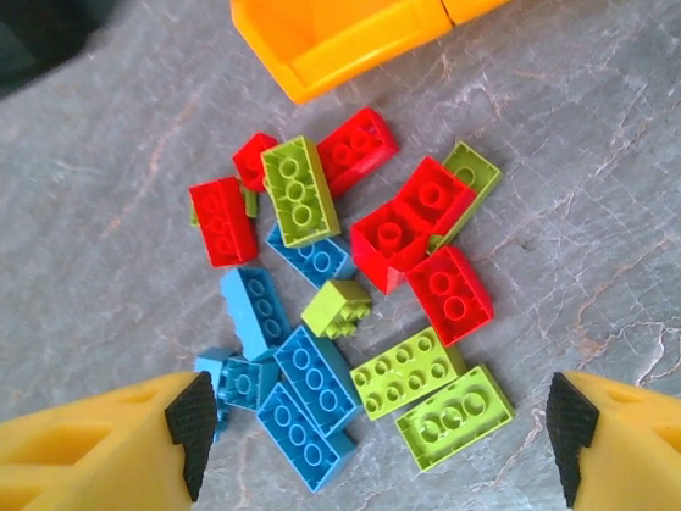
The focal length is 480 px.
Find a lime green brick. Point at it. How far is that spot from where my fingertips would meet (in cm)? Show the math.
Where the fingertips would meet: pixel (380, 393), depth ≈ 9.3 cm
Lime green brick: pixel (295, 184), depth ≈ 30.4 cm
Ahead = object depth − fingertip depth = 30.4 − 9.3 = 21.1 cm
Right of the fingertips ≈ -5.3 cm
Down from the fingertips ≈ -5.4 cm
Total distance = √(ahead² + right² + down²) = √(21.1² + (-5.3)² + (-5.4)²) = 22.4 cm
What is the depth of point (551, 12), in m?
0.279
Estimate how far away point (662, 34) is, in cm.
24.8
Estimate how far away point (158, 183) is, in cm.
44.1
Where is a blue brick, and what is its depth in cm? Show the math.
Position in the image: (313, 364)
Edge pixels: (296, 393), (345, 362)
Size in the image = √((345 − 296)² + (393 − 362)²) = 58 px
True size ≈ 3.7 cm
Depth = focal length × true size ÷ size in the image = 480 × 3.7 ÷ 58 = 30.6 cm
